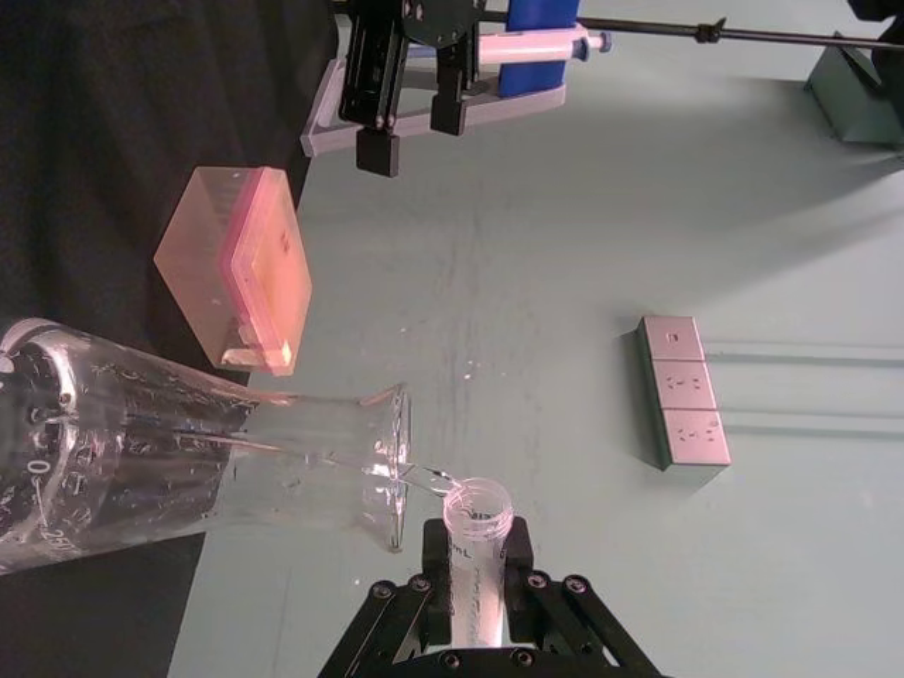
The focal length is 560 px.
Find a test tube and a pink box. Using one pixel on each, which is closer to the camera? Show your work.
Test tube: at (478, 514), depth: about 14.8 cm
Pink box: at (230, 262), depth: about 29.7 cm
Depths: 14.8 < 29.7
Answer: test tube
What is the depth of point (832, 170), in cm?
115.8
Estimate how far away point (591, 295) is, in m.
0.963
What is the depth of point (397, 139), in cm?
24.5
